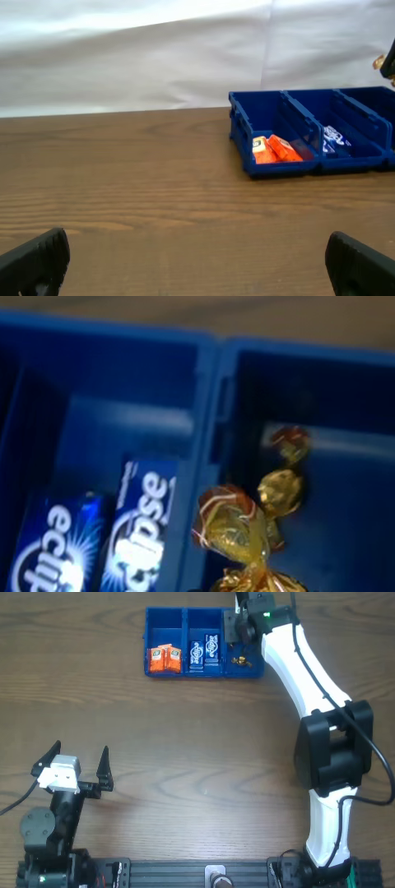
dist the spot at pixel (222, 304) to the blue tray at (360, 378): 11.6 cm
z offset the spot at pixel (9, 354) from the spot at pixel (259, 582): 12.9 cm
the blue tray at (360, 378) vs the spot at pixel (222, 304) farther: the spot at pixel (222, 304)
